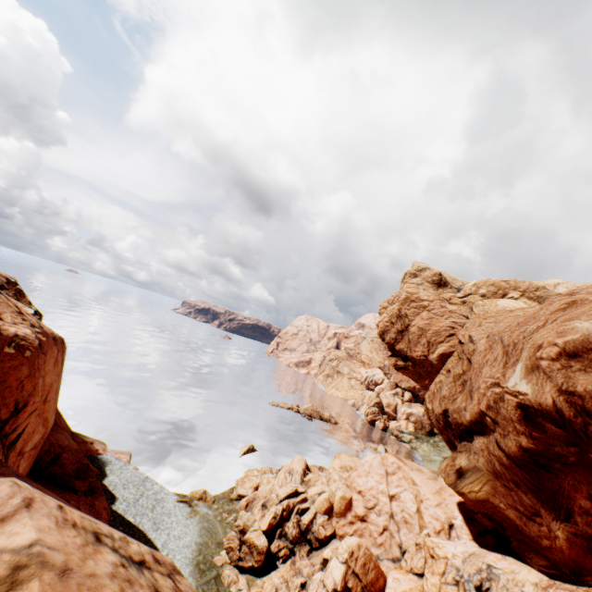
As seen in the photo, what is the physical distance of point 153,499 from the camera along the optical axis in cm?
2638

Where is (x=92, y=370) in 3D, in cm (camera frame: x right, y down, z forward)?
(-3824, 1396, 5550)

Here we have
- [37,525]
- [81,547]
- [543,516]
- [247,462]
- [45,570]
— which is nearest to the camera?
[45,570]

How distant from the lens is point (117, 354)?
233 ft

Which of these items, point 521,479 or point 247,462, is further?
point 247,462

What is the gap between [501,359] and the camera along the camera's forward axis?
17031mm

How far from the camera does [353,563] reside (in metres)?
20.1

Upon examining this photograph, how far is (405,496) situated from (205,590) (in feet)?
52.9

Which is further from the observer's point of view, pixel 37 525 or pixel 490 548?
pixel 490 548

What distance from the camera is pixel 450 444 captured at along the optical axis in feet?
75.7

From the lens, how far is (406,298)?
56781mm

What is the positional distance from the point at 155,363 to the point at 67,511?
76504 mm

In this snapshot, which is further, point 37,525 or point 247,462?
point 247,462

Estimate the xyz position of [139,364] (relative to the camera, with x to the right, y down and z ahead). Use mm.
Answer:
(-36118, 15875, 68188)

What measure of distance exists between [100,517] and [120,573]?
72.1 feet

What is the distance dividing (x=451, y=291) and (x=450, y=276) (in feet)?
22.2

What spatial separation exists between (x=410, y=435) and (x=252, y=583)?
66.1 m

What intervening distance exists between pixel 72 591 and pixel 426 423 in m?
89.6

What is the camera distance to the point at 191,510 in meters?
27.3

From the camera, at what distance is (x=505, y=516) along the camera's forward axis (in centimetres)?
1667

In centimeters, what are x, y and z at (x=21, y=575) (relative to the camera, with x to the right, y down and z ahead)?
(-302, 308, 326)

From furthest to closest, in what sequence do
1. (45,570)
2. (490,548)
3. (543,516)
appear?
(490,548) → (543,516) → (45,570)

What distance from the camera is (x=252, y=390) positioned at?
3049 inches
